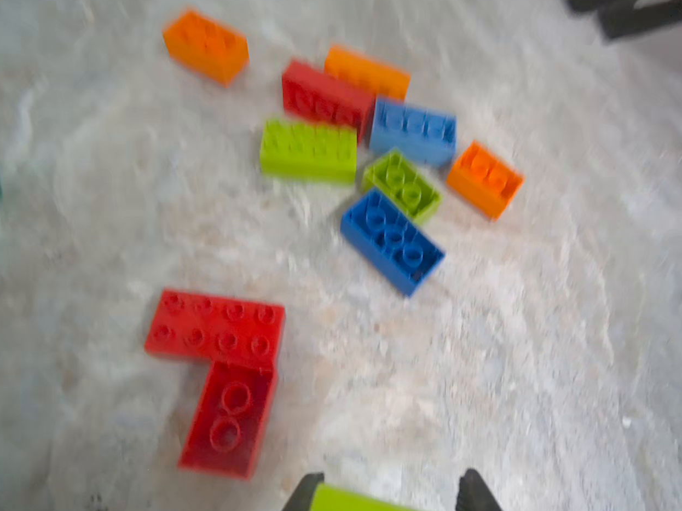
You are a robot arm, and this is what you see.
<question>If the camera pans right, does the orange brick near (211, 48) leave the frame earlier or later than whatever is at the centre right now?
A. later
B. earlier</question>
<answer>B</answer>
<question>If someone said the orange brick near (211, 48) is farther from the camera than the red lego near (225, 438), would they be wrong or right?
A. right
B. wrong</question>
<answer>A</answer>
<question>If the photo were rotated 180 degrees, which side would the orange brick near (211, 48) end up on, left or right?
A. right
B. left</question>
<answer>A</answer>
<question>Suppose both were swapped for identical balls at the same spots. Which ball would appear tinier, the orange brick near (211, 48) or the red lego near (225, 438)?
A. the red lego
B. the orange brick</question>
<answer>B</answer>
